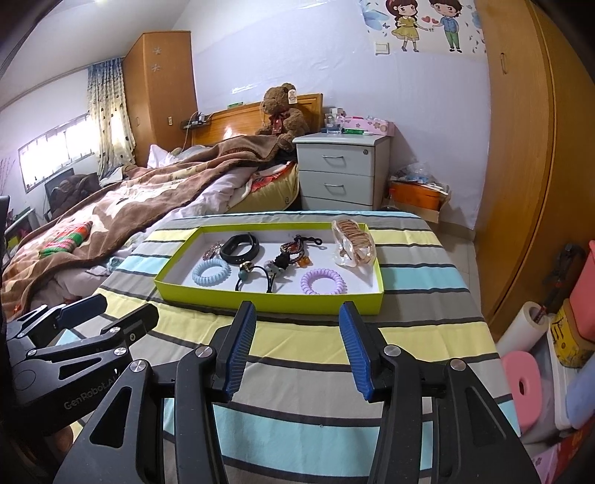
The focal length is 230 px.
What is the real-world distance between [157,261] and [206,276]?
12.7 cm

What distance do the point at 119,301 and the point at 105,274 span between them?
12.42 inches

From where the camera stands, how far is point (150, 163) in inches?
66.51

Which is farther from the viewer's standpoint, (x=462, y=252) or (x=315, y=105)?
(x=315, y=105)

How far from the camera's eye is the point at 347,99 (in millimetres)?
1189

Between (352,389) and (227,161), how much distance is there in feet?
3.419

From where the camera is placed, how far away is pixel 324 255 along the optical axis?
32.5 centimetres

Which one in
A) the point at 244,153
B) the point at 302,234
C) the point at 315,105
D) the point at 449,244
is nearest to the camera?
the point at 302,234

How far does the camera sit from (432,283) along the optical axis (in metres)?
0.255

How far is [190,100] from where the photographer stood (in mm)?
1801

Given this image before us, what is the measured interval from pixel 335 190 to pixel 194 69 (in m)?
2.100

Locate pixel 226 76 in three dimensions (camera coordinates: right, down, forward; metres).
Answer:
(-0.615, -1.547, 1.534)

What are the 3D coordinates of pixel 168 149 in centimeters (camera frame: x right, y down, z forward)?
(-123.1, -97.2, 181.7)

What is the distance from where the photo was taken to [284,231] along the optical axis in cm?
35.6

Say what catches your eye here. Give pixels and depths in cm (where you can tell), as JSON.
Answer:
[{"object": "purple coil tie", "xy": [322, 280]}, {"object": "roll", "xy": [527, 328]}, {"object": "black band", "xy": [240, 247]}, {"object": "blue coil hair tie", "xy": [211, 272]}, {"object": "lime-green tray", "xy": [268, 299], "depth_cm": 23.0}]

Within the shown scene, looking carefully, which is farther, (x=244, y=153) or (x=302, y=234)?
(x=244, y=153)

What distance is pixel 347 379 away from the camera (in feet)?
0.566

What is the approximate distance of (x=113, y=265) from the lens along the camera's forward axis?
490 mm
